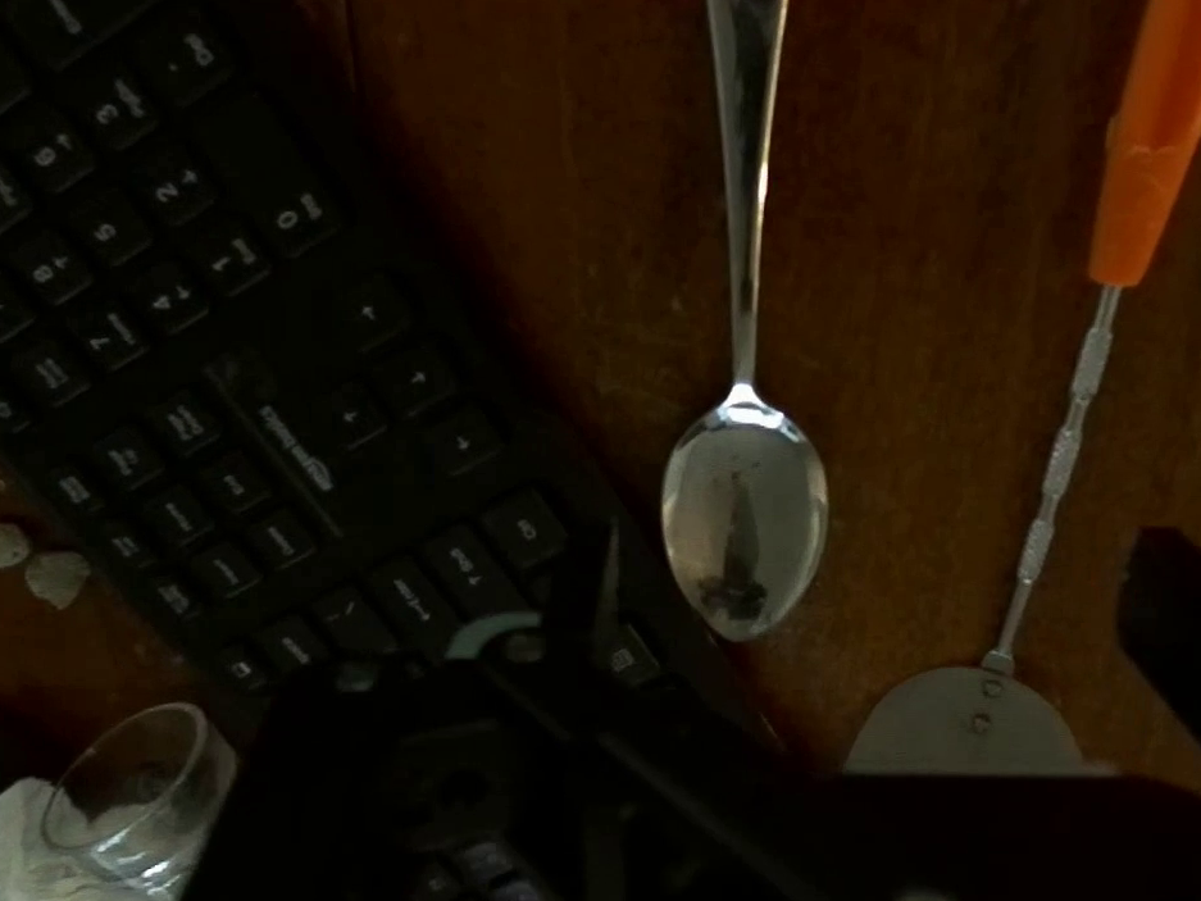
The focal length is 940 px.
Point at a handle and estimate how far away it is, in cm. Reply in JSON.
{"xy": [1161, 122], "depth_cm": 19.6}
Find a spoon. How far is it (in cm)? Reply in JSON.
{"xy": [746, 487], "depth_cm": 25.1}
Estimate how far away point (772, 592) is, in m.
0.257
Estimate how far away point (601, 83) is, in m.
0.215
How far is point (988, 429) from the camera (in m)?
0.246
